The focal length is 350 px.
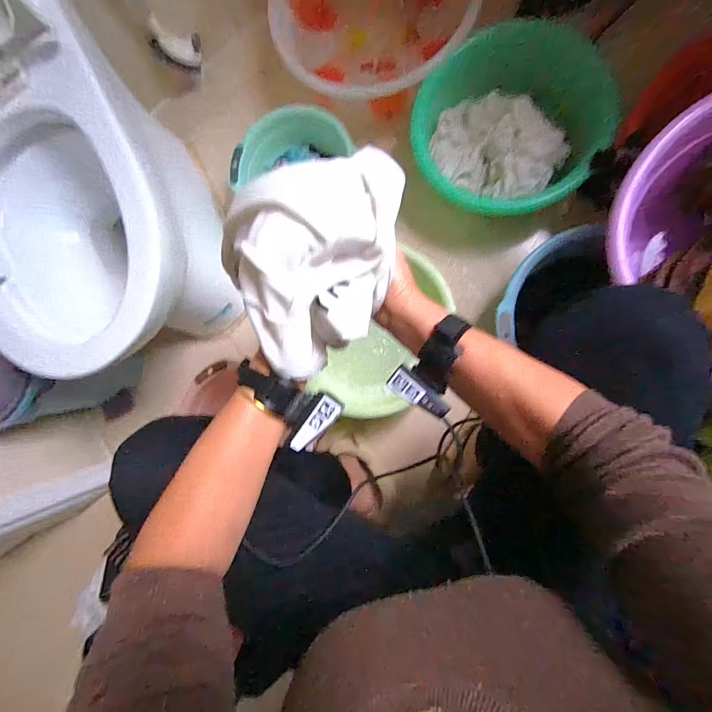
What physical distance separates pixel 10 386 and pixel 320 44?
89.1 centimetres

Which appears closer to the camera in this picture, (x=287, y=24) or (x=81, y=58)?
(x=81, y=58)

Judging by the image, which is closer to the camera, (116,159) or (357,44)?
(116,159)

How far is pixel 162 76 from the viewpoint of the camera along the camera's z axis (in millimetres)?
756

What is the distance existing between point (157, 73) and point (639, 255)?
99.4cm

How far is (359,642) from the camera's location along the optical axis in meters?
0.257

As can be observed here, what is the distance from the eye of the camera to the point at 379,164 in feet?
0.989

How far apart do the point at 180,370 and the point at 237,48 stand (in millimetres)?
755

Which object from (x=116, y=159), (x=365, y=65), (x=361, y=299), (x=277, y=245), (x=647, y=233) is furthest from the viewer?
(x=365, y=65)

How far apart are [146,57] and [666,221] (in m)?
0.998

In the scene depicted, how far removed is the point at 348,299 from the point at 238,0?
2.841 feet

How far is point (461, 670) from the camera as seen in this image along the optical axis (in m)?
0.229

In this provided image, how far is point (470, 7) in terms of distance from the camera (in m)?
0.656

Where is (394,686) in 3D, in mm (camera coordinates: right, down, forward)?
(26, 220, 236)

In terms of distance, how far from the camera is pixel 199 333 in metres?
0.867

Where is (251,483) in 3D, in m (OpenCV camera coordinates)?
(-0.100, 0.121, 0.337)

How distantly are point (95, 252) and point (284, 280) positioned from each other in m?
0.565

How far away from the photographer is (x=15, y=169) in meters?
0.581

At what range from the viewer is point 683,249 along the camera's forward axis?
19.82 inches

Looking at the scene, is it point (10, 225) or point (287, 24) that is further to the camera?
point (287, 24)

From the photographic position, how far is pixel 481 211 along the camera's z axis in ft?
2.255

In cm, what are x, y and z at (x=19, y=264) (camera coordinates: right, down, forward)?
(-53.8, -14.7, 56.5)

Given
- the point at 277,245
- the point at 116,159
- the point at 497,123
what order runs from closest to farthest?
1. the point at 277,245
2. the point at 116,159
3. the point at 497,123
